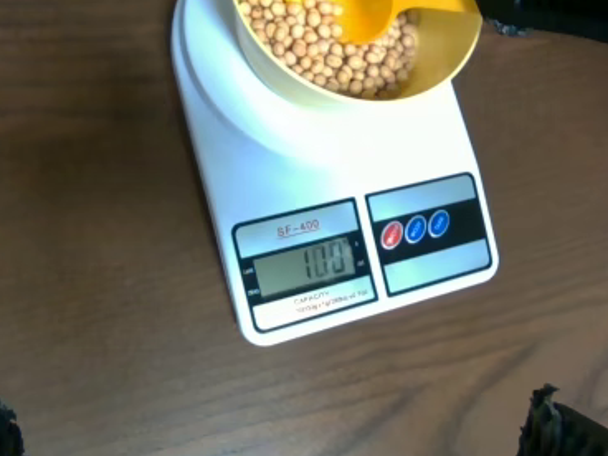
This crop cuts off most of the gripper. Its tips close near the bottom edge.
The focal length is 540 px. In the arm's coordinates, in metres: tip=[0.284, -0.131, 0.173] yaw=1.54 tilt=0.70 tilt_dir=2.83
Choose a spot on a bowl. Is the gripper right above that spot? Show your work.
Bowl: at (446, 28)
Spot straight below the gripper: (186, 386)
Error right in the image: about 0.111 m
Error up in the image: about 0.171 m
Image right, in the arm's axes = (cos(yaw), sin(yaw)) = (cos(1.54), sin(1.54)) = (0.031, 1.000)
Image up, in the arm's axes = (-sin(yaw), cos(yaw)) = (-1.000, 0.031)
Move = error right * image right + error up * image up = 0.111 * (0.031, 1.000) + 0.171 * (-1.000, 0.031) = (-0.168, 0.116) m
New position = tip + move = (0.284, -0.131) + (-0.168, 0.116) = (0.116, -0.015) m
Length of the move = sqrt((-0.168)^2 + 0.116^2) = 0.204 m
Lined up (within 0.02 m)? 0.204 >= 0.02, so no
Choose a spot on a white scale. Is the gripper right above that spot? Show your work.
White scale: at (344, 187)
Spot straight below the gripper: (186, 386)
Error right in the image: about 0.074 m
Error up in the image: about 0.101 m
Image right, in the arm's axes = (cos(yaw), sin(yaw)) = (cos(1.54), sin(1.54)) = (0.031, 1.000)
Image up, in the arm's axes = (-sin(yaw), cos(yaw)) = (-1.000, 0.031)
Move = error right * image right + error up * image up = 0.074 * (0.031, 1.000) + 0.101 * (-1.000, 0.031) = (-0.099, 0.077) m
New position = tip + move = (0.284, -0.131) + (-0.099, 0.077) = (0.185, -0.054) m
Length of the move = sqrt((-0.099)^2 + 0.077^2) = 0.125 m
Lined up (within 0.02 m)? 0.125 >= 0.02, so no
